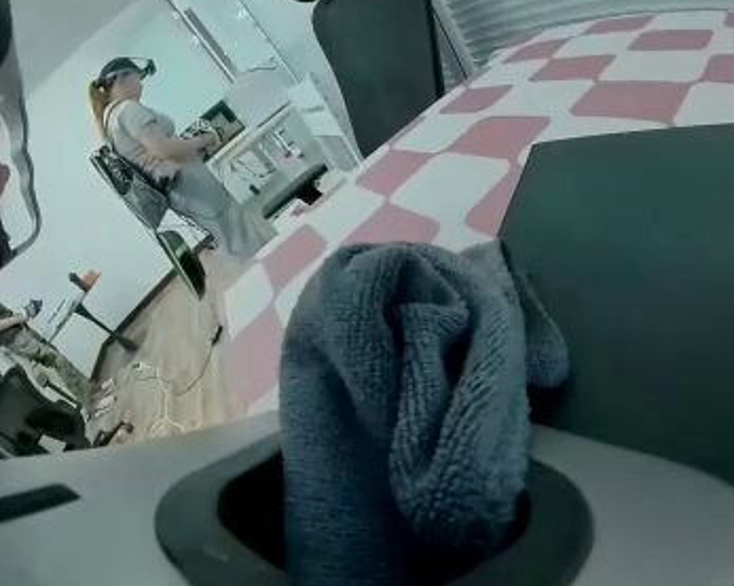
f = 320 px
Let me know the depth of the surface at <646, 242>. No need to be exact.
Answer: The camera is 10 centimetres from the surface at <646, 242>.
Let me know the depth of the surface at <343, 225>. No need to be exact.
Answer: The camera is 28 centimetres from the surface at <343, 225>.
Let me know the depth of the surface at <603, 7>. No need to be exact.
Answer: The camera is 28 centimetres from the surface at <603, 7>.
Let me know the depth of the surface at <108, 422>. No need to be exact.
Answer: The camera is 223 centimetres from the surface at <108, 422>.
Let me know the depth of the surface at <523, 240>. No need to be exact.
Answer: The camera is 14 centimetres from the surface at <523, 240>.
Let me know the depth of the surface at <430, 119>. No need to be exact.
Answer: The camera is 34 centimetres from the surface at <430, 119>.
